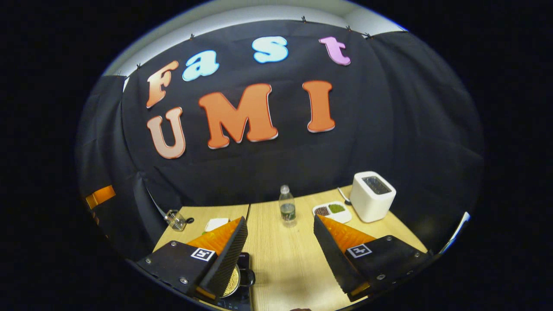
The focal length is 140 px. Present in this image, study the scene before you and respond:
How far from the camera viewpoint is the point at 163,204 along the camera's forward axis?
24.84 inches

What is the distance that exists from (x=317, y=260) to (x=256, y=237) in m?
0.27

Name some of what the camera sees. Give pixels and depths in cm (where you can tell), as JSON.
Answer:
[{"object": "wooden table", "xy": [281, 268]}, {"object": "water bottle", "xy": [287, 209]}, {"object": "white toaster", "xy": [372, 196], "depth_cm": 39.1}, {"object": "cooktop", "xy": [239, 300]}, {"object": "pot", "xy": [233, 280]}, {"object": "white sectioned tray", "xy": [330, 211], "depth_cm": 54.8}]

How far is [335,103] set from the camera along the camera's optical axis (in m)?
0.62

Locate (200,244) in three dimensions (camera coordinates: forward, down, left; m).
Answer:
(0.076, 0.077, 0.060)

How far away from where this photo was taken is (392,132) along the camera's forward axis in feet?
2.21

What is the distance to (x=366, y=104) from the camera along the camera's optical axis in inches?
24.37

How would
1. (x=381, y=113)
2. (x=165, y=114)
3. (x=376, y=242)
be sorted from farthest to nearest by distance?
(x=381, y=113), (x=165, y=114), (x=376, y=242)

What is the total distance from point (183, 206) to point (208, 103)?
2.478 feet

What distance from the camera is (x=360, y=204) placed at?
46.9 centimetres

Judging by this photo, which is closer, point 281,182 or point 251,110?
point 251,110

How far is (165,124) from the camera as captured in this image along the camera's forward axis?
1.767ft

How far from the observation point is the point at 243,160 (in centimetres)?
68.2

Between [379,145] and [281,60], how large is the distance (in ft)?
2.62

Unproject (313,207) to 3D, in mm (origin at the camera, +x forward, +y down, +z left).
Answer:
(598, 262, -171)

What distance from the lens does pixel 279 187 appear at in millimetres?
757

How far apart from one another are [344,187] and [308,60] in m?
0.83

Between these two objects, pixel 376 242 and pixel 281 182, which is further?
pixel 281 182
